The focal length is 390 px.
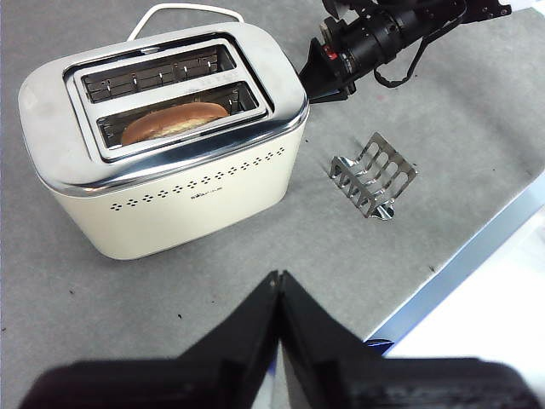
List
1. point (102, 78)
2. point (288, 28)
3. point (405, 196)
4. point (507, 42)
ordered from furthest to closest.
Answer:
point (507, 42)
point (288, 28)
point (405, 196)
point (102, 78)

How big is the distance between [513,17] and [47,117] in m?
0.85

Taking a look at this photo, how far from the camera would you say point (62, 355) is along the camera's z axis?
40.7 cm

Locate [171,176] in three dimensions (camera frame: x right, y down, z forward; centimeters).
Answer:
(-8.9, -2.4, 32.2)

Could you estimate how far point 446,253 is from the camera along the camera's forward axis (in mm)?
517

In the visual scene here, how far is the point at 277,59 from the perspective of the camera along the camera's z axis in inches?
15.25

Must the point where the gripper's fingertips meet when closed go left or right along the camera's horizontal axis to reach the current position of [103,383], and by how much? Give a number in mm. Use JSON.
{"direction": "left", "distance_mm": 24}

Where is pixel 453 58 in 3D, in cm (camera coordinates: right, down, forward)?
(31.2, -26.3, 69.6)

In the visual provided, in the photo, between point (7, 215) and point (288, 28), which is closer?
point (7, 215)

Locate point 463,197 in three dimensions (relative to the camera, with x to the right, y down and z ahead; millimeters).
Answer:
(268, -11, 563)

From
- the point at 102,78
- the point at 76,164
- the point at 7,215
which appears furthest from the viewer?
the point at 7,215

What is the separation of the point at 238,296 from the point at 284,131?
210mm

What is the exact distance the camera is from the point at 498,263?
1.718 feet

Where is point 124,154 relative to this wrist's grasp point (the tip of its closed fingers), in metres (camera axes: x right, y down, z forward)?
(-0.124, -0.067, 0.179)

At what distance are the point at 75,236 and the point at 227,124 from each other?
0.854ft

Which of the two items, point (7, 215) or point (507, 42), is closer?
point (7, 215)

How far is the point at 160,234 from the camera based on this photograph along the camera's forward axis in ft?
1.34

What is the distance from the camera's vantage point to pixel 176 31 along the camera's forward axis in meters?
0.39

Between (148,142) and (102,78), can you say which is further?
(102,78)

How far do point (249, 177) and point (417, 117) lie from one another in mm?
363

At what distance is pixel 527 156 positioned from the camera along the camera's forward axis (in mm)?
613

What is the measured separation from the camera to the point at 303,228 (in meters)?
0.51

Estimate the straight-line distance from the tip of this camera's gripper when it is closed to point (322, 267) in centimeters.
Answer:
36.1

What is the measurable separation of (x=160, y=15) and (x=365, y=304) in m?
0.56

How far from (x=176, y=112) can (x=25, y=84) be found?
0.423 feet

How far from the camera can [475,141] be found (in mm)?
615

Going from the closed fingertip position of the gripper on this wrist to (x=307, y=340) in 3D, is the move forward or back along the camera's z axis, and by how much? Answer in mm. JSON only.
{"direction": "back", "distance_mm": 47}
